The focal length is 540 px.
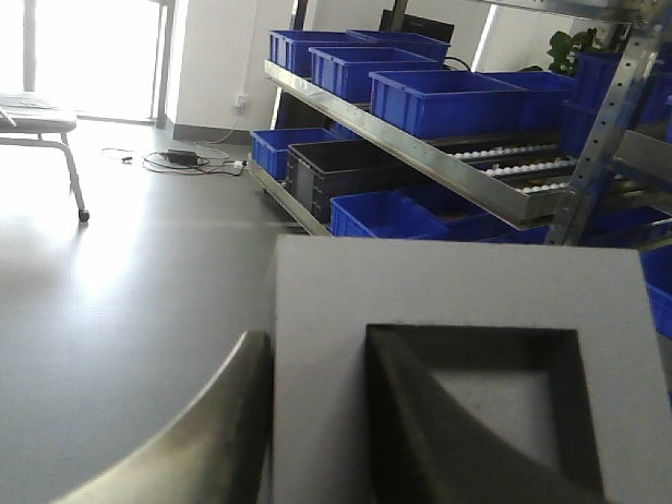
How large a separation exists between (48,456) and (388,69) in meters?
1.74

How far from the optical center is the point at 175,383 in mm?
1616

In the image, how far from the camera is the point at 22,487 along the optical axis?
121.4 centimetres

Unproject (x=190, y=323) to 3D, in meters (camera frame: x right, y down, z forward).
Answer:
(-0.511, 0.251, 1.895)

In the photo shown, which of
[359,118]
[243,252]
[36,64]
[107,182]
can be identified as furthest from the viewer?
[36,64]

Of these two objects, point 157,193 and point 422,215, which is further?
point 157,193

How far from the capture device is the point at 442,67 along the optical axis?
223.7cm

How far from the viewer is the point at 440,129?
1.81m

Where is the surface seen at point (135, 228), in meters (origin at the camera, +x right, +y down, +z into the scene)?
(-0.905, -0.106, 2.417)

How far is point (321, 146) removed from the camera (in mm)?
2523

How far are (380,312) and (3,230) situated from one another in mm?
2431

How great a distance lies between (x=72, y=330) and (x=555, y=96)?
6.121ft

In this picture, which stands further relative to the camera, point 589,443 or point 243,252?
point 243,252

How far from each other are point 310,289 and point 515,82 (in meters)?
2.29

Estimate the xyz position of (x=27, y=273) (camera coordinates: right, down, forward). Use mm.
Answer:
(-1111, 77, 1930)

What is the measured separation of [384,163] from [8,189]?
1752 millimetres

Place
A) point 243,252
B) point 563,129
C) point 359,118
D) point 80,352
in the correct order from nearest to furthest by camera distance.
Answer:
point 80,352 → point 563,129 → point 359,118 → point 243,252

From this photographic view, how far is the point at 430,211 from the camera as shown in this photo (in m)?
2.35

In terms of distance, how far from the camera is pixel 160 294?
6.604 ft

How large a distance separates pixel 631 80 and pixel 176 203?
210.4cm

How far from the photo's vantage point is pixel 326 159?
2534mm

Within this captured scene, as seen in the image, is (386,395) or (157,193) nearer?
(386,395)

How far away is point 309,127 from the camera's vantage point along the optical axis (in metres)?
3.23
